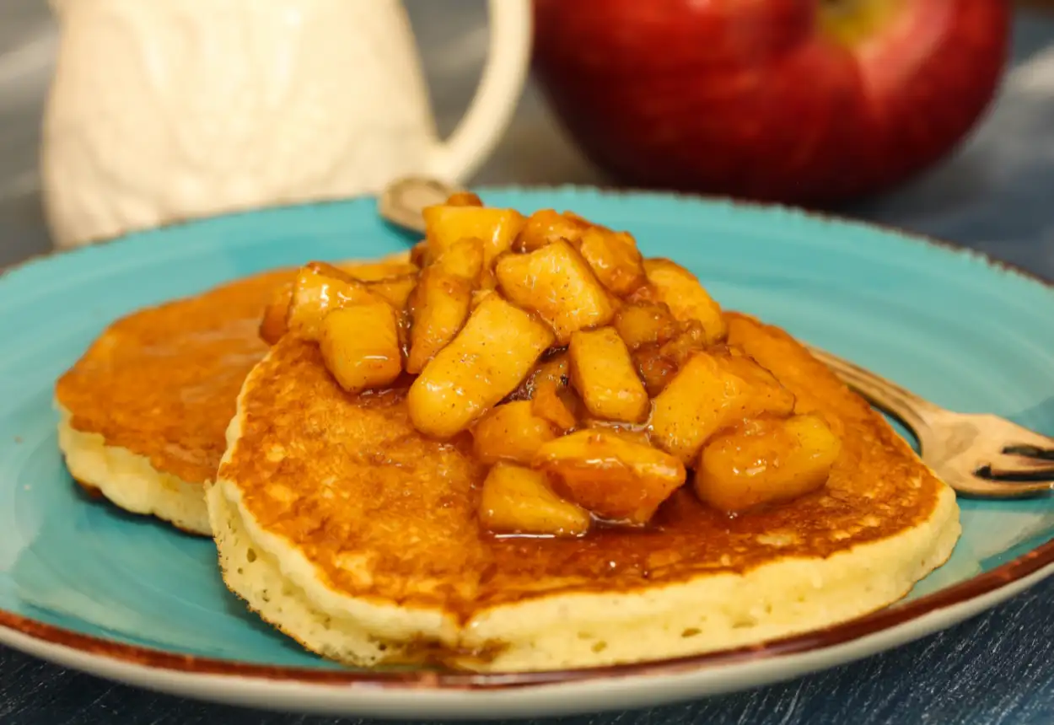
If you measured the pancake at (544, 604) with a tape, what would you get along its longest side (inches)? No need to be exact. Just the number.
4
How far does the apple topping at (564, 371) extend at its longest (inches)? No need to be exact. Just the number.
3
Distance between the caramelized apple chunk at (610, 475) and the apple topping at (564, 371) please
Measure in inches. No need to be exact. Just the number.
1
